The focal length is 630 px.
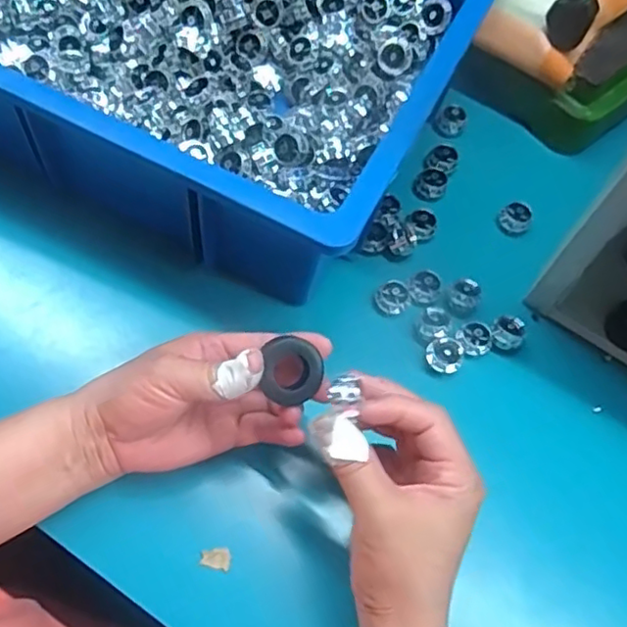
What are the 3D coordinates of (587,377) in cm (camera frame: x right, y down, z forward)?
(19.5, 5.0, 47.2)

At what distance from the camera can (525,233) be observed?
1.733 feet

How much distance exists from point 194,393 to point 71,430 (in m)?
0.08

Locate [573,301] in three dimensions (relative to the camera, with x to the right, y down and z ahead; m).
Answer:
(0.188, -0.005, 0.485)

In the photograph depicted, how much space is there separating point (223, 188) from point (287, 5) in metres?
0.24

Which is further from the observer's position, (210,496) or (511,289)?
(511,289)

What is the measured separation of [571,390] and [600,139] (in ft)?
0.79

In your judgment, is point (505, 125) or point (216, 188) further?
point (505, 125)

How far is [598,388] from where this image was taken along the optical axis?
0.47 m

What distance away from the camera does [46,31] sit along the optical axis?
53.2cm

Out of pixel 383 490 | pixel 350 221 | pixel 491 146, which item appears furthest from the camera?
pixel 491 146

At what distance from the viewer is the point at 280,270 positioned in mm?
466

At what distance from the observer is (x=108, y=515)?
0.37 m

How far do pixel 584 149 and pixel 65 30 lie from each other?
443 millimetres

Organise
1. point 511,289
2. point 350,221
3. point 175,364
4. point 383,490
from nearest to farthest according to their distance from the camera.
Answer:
point 383,490
point 175,364
point 350,221
point 511,289

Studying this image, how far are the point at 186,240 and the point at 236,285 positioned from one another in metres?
0.05

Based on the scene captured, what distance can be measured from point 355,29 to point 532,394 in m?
0.32

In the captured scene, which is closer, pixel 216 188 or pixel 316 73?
pixel 216 188

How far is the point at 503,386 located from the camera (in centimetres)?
45.5

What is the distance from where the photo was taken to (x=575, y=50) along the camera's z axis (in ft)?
1.81

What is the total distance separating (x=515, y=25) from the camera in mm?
547

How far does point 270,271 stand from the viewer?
0.47 metres

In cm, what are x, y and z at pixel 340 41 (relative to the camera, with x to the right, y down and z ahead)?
(1.8, -21.1, 53.7)
